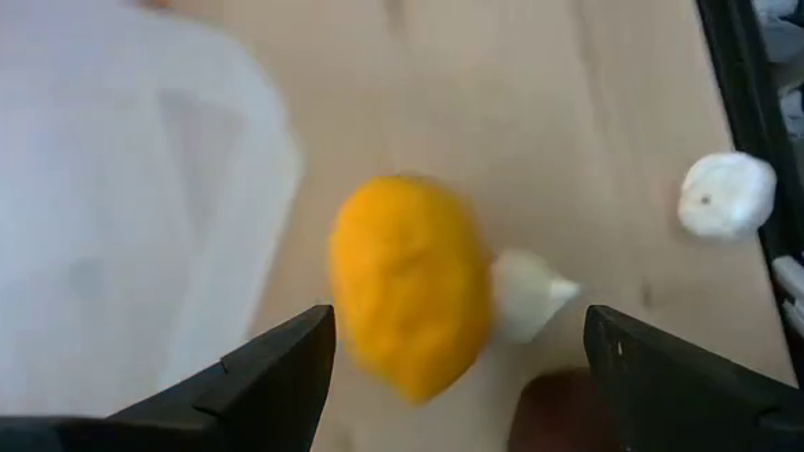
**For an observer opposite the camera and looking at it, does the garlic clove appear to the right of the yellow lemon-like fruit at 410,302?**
no

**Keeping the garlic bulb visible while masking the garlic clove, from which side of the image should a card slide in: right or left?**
left

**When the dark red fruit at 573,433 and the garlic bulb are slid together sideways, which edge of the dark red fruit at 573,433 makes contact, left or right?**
right

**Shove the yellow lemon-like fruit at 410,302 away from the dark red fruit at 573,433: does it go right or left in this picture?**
left

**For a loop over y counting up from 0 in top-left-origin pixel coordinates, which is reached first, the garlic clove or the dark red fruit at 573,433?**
the garlic clove

